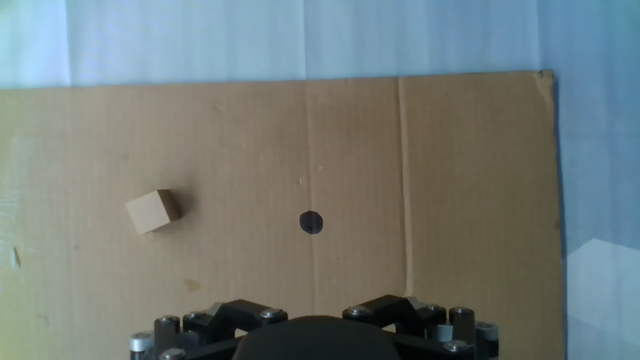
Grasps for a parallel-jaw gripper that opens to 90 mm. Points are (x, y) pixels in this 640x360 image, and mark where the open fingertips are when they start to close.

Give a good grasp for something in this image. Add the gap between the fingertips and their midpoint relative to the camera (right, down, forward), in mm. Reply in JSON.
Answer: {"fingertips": [[130, 222], [185, 199]], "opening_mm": 53, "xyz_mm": [-150, 32, 411]}

